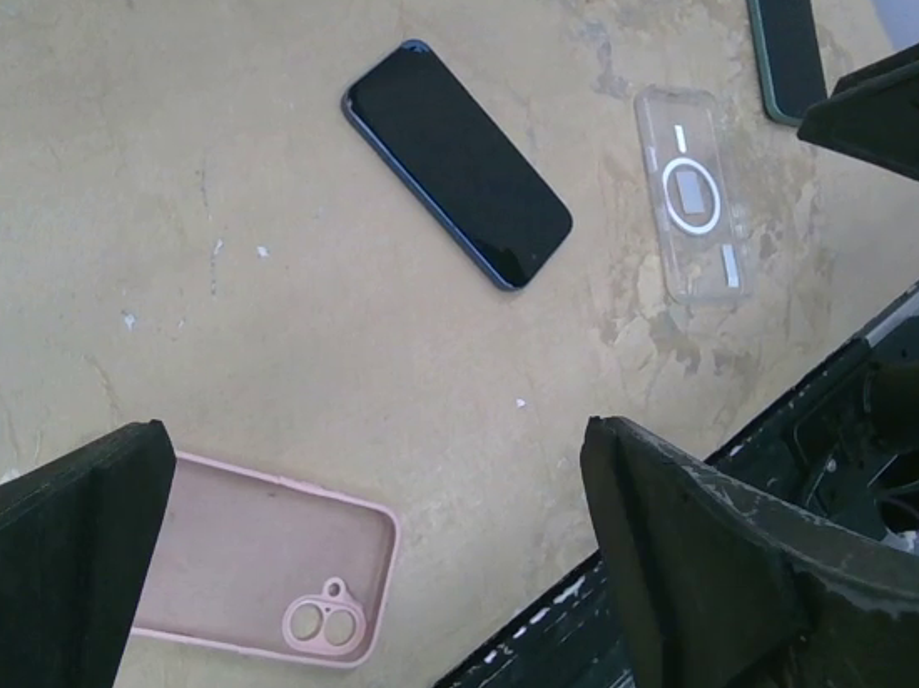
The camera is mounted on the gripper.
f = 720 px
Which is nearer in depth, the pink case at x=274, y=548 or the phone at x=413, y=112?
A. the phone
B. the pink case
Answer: B.
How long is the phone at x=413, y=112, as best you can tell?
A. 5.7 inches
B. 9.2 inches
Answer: A.
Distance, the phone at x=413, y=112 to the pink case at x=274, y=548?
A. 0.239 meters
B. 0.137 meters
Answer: A.
